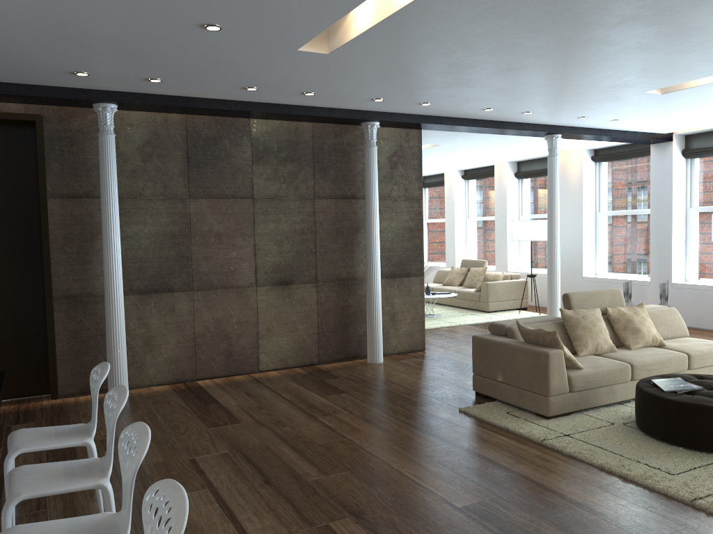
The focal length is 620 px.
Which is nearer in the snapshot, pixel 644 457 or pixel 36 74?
pixel 644 457

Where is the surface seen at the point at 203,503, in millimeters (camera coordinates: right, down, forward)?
(-918, 1419, 3707)

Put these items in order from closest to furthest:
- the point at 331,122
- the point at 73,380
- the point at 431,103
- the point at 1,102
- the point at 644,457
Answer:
the point at 644,457 < the point at 1,102 < the point at 73,380 < the point at 431,103 < the point at 331,122

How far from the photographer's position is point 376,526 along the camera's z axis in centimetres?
337

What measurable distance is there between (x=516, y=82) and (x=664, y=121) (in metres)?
3.61

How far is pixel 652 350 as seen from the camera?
19.5ft

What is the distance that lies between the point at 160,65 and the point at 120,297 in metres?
2.35

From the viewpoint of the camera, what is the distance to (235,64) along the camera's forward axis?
5.05m

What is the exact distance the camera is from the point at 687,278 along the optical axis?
32.4 ft

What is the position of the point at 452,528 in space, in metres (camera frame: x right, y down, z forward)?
(0.52, 1.41, 3.33)

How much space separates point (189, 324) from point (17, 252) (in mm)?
1832

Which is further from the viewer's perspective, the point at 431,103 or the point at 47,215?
the point at 431,103

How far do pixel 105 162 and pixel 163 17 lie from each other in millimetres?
2463

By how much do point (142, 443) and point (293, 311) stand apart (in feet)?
16.1

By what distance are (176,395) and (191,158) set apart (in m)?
2.51

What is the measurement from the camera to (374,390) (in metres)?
6.22

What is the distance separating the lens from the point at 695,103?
7.20m

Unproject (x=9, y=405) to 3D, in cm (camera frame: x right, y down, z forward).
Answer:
(-337, 134, 600)

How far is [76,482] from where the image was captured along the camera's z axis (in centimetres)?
296

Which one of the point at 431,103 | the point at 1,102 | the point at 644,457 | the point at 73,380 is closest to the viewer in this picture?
the point at 644,457

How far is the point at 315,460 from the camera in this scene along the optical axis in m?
4.35

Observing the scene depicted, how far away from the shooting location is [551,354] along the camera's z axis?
16.6ft
